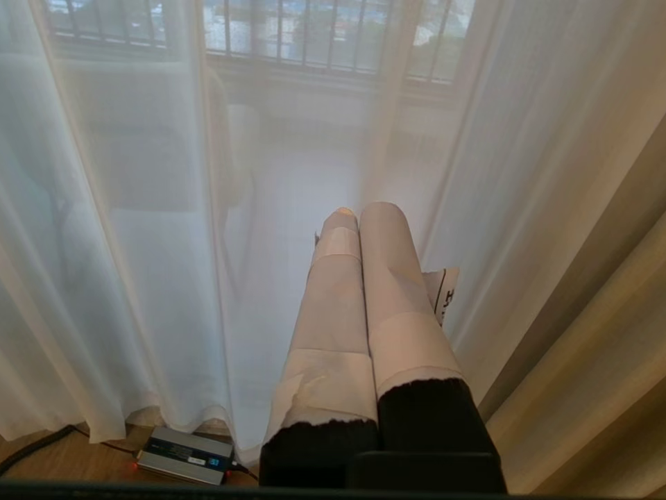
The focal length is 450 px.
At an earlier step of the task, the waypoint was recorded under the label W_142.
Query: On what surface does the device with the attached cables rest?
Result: On the wooden floor
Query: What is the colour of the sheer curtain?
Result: White
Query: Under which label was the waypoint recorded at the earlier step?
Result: W_142
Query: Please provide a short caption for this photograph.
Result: A gripper with two paper-wrapped fingers extends towards a sheer curtain in front of a window.
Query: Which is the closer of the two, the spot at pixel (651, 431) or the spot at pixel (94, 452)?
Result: The spot at pixel (651, 431)
